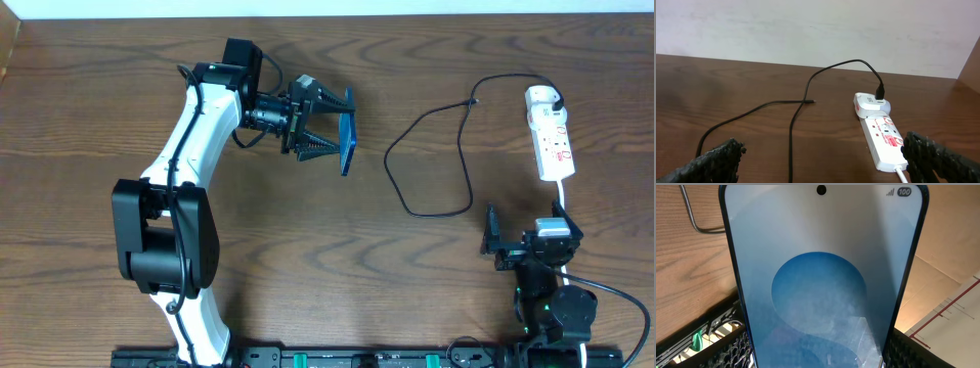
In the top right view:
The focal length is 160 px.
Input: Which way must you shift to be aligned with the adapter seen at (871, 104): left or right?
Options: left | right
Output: right
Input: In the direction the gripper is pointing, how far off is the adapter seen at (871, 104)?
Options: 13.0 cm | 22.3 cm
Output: 22.3 cm
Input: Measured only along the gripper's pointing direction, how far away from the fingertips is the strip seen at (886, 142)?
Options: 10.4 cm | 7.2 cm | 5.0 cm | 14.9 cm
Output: 14.9 cm
